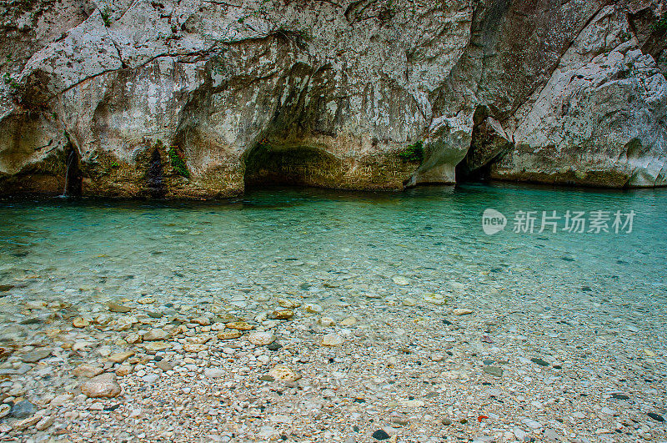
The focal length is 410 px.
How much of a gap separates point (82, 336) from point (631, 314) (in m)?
4.63

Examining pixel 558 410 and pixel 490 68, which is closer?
pixel 558 410

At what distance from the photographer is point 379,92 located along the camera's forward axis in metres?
10.6

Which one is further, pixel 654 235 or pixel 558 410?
pixel 654 235

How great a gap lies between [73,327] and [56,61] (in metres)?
6.78

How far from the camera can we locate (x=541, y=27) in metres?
13.8

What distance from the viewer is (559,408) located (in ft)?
8.00

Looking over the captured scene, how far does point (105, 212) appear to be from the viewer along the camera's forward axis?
7324 mm

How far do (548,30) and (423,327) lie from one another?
46.7 feet

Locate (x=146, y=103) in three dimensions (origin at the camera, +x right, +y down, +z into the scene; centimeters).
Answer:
(-371, -233, 816)

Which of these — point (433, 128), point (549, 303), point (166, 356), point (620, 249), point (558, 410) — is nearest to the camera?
point (558, 410)

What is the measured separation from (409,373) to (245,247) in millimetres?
3388

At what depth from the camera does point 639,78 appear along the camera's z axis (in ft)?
43.1

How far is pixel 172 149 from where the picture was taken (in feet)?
28.1

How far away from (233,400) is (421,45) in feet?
34.9

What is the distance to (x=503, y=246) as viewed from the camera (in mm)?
6039

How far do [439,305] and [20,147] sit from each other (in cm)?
849

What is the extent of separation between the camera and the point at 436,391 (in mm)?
2576

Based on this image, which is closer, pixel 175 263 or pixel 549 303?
pixel 549 303

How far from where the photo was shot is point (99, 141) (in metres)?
8.15

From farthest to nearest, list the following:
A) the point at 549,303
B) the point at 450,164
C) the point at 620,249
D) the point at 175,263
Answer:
the point at 450,164, the point at 620,249, the point at 175,263, the point at 549,303

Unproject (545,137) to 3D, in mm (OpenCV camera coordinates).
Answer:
(7271, -2885, 14117)

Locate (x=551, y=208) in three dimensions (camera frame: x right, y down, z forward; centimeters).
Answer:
(522, -32, 986)
